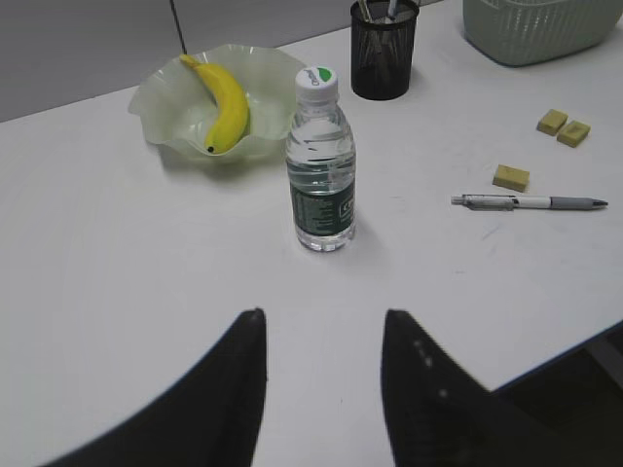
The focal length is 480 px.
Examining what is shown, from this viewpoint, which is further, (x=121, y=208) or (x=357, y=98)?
(x=357, y=98)

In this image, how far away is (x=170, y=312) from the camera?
41.8 centimetres

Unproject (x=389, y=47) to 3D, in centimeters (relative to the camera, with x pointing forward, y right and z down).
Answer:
(56.9, 9.2, -20.0)

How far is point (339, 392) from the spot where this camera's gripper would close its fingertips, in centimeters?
26.1

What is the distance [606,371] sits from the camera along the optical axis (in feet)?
3.639

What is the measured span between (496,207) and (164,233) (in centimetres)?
33.2

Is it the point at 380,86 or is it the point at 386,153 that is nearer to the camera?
the point at 386,153

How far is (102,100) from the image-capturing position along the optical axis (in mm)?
656

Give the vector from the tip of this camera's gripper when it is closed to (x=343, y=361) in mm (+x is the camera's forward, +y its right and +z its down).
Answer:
(258, 22, 80)

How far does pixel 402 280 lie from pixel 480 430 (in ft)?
1.188

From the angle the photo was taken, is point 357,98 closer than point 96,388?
No

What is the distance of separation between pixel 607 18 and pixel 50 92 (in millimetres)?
737

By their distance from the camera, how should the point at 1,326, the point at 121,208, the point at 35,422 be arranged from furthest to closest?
the point at 121,208 → the point at 1,326 → the point at 35,422

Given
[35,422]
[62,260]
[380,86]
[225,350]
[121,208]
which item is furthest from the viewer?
[380,86]

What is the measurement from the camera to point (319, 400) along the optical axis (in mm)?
358

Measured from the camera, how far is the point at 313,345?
1.274 ft

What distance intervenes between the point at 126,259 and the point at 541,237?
394mm

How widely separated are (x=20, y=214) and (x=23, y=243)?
4.7cm

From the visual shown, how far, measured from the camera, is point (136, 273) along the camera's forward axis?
1.475 ft

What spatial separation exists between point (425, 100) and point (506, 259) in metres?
0.259

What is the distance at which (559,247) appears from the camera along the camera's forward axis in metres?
0.442

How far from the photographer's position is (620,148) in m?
0.528

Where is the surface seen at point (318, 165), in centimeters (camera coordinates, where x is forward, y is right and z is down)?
(37.8, 0.5, -3.9)

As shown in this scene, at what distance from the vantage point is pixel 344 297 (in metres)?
0.418

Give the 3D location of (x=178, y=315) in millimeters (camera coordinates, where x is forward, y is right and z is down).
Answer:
(415, -115, 87)

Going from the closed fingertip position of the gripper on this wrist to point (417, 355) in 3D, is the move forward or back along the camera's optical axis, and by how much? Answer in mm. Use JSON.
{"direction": "back", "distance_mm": 27}

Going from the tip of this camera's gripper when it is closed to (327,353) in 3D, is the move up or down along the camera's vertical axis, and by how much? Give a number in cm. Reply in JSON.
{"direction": "down", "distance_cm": 7.5}
